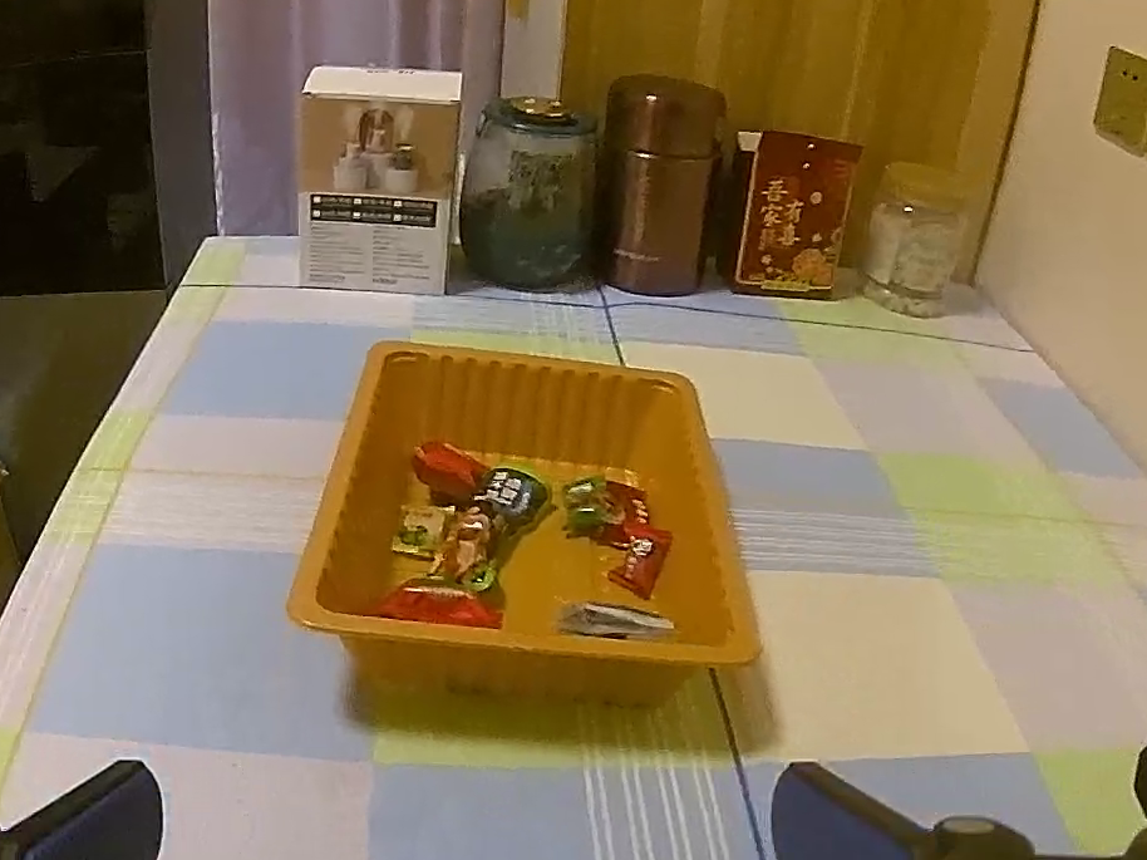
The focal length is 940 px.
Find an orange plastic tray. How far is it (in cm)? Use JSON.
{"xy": [559, 418], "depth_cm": 61.3}
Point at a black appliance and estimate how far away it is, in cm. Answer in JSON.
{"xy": [50, 91], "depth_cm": 84.6}
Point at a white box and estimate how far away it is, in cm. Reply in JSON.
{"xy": [378, 136], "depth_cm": 72.1}
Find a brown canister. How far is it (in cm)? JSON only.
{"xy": [664, 124], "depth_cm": 75.6}
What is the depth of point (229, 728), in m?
0.43
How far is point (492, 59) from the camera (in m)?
1.52
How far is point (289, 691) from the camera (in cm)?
45.3
